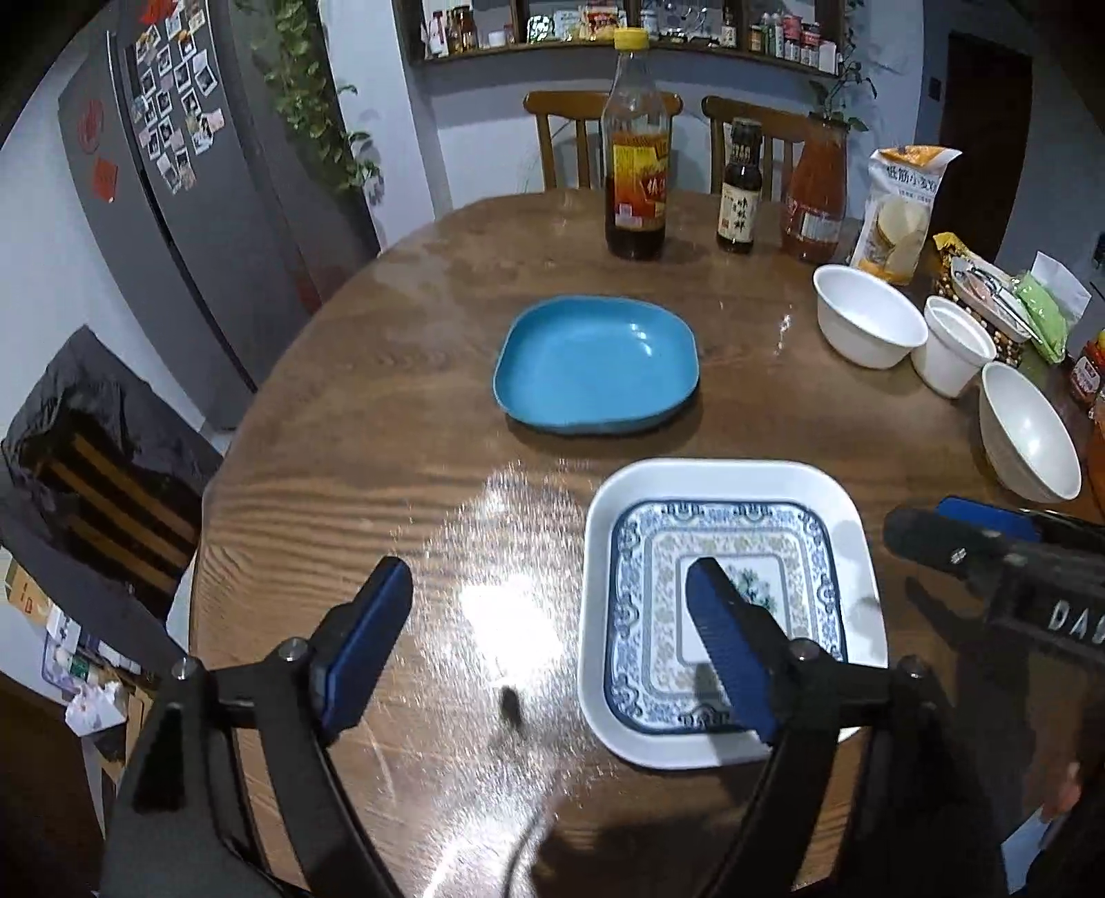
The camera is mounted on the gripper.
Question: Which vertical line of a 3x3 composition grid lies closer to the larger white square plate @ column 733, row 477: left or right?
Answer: Right.

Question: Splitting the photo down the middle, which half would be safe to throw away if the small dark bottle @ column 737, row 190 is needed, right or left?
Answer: Left.

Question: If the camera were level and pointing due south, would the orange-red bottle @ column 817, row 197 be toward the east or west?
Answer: West.

